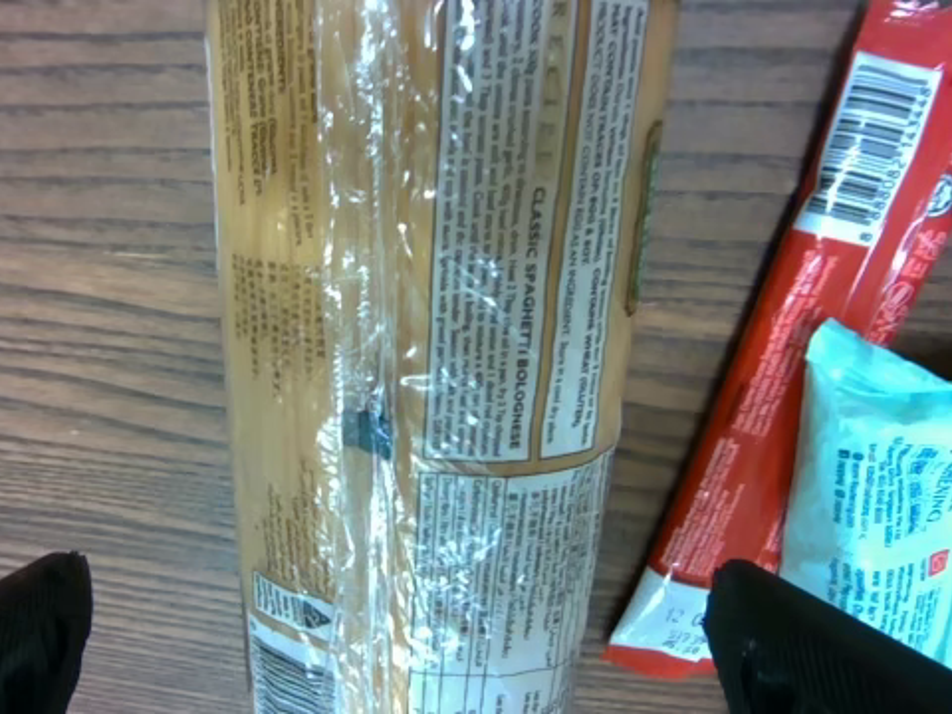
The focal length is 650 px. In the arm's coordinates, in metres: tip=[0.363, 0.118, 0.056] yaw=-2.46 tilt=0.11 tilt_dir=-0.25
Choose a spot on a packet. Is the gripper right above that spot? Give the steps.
Packet: at (945, 76)
Spot straight below the gripper: (411, 494)
Error right in the picture ≈ 0.093 m
Error up in the picture ≈ 0.072 m
Picture right, in the arm's axes = (cos(yaw), sin(yaw)) = (cos(-2.46), sin(-2.46)) = (-0.777, -0.630)
Picture up, in the arm's axes = (-sin(yaw), cos(yaw)) = (0.630, -0.777)
Move = error right × picture right + error up × picture up = 0.093 × (-0.777, -0.630) + 0.072 × (0.630, -0.777) = (-0.027, -0.115) m
New position = tip + move = (0.363, 0.118) + (-0.027, -0.115) = (0.336, 0.003) m
Distance to move = √((-0.027)² + (-0.115)²) = 0.118 m
Lined up (within 0.02 m)? 0.118 ≥ 0.02, so no
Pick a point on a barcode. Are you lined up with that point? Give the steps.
Barcode: at (891, 88)
Spot straight below the gripper: (411, 494)
Error right in the picture ≈ 0.085 m
Error up in the picture ≈ 0.071 m
Picture right, in the arm's axes = (cos(yaw), sin(yaw)) = (cos(-2.46), sin(-2.46)) = (-0.777, -0.630)
Picture up, in the arm's axes = (-sin(yaw), cos(yaw)) = (0.630, -0.777)
Move = error right × picture right + error up × picture up = 0.085 × (-0.777, -0.630) + 0.071 × (0.630, -0.777) = (-0.021, -0.109) m
New position = tip + move = (0.363, 0.118) + (-0.021, -0.109) = (0.342, 0.009) m
Distance to move = √((-0.021)² + (-0.109)²) = 0.111 m
Lined up (within 0.02 m)? 0.111 ≥ 0.02, so no
